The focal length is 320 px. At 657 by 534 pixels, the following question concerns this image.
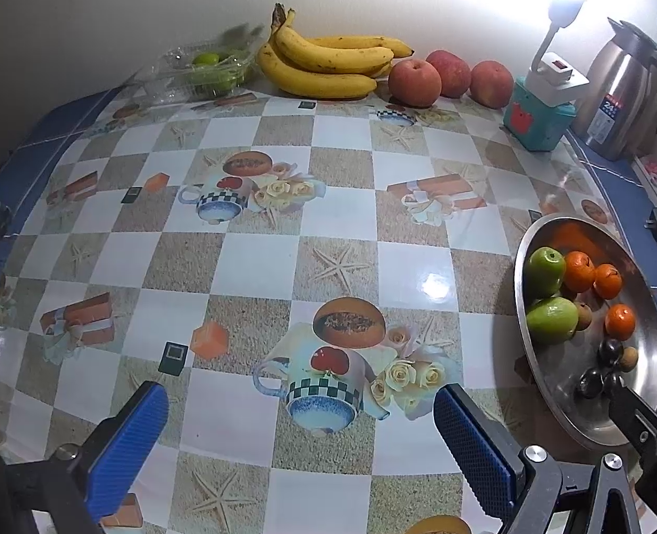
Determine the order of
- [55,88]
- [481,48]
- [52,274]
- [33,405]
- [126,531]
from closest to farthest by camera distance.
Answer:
1. [126,531]
2. [33,405]
3. [52,274]
4. [481,48]
5. [55,88]

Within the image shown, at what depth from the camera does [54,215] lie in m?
0.294

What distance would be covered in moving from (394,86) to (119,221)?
1.243 ft

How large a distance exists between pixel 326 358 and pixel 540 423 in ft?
0.606

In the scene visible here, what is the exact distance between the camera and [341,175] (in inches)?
12.55

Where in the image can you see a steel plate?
(582, 413)

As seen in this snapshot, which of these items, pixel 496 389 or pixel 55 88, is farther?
pixel 55 88

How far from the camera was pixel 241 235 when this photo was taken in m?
0.276

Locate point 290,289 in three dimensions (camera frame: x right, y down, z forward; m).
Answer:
(-0.029, 0.018, 0.249)

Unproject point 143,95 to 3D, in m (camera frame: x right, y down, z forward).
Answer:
(-0.314, -0.312, 0.439)

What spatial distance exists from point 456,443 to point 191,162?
1.178 feet

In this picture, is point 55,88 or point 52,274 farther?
point 55,88

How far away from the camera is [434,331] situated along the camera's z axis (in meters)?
0.235

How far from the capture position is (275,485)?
0.565ft

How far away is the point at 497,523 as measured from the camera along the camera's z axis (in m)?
0.152

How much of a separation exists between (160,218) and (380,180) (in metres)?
0.224

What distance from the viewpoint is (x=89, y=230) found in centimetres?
28.0

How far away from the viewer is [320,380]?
0.212 metres
